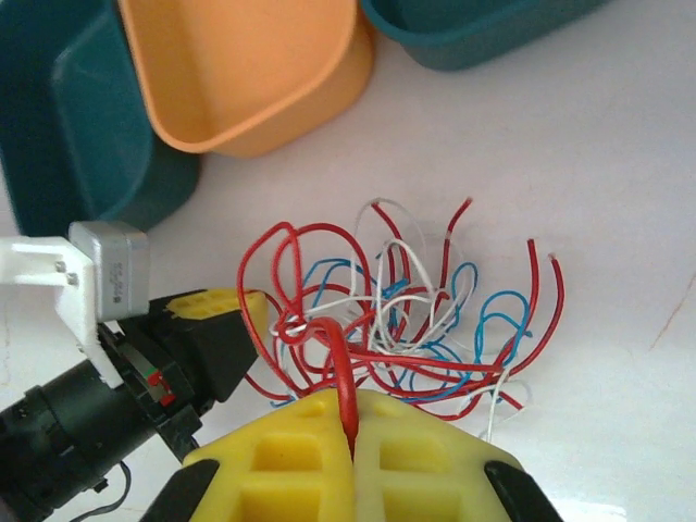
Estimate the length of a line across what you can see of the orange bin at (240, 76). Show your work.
Physical size ≈ 16.3 cm
Edge pixels: (139, 78), (368, 78)
Size in pixels = 368 - 139 = 229 px
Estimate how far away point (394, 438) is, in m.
0.07
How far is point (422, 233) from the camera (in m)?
0.28
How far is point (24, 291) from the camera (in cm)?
45.0
